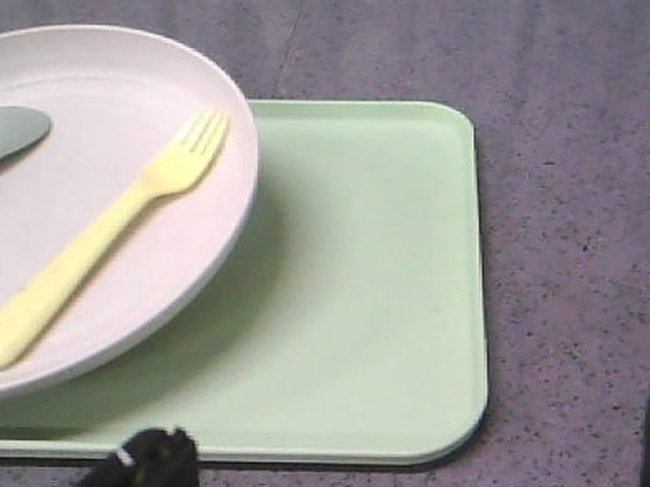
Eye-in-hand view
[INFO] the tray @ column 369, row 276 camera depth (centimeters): 40.3
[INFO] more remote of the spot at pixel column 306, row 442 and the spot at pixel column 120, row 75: spot at pixel column 120, row 75
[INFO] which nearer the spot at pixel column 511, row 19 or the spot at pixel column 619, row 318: spot at pixel column 619, row 318
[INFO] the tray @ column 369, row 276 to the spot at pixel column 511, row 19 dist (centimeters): 31.9
